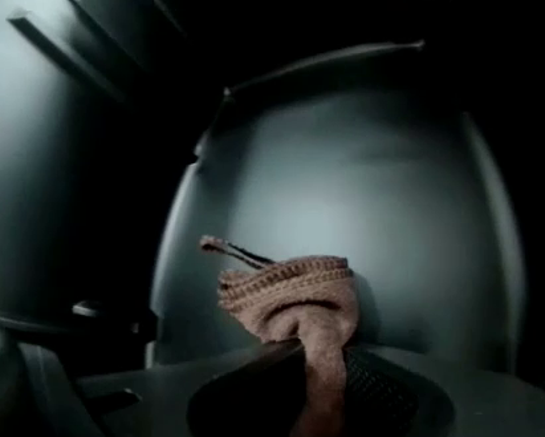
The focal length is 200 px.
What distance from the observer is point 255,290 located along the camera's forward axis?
0.335 feet

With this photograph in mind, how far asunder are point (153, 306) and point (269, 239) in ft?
0.479

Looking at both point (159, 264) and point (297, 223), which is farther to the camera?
point (159, 264)

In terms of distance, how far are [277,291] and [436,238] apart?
0.339 feet

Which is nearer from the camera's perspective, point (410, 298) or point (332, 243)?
point (410, 298)

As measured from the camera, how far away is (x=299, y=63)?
236 mm

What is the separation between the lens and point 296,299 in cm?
9.6

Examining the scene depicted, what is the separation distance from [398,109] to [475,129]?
0.069 metres

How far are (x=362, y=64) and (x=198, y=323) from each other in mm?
317

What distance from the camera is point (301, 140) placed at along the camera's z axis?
0.183m

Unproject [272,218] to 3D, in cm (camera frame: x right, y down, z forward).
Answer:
(0.0, 0.0, 16.5)

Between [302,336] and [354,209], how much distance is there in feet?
0.299

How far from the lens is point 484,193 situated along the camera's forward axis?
0.088 meters

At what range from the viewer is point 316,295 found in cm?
9.4

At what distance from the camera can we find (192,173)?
240mm

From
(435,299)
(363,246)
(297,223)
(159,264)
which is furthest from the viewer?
(159,264)

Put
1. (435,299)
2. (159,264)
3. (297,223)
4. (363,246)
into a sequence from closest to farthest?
(435,299) → (363,246) → (297,223) → (159,264)

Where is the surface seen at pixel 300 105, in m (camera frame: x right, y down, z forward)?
(0.025, -0.122, 0.204)

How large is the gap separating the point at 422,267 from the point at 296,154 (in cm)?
13.8

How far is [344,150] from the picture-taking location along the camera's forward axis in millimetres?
156

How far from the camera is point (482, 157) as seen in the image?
0.095 meters

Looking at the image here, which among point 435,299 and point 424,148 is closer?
point 435,299

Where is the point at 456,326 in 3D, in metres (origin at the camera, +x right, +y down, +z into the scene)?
(0.103, 0.061, 0.073)
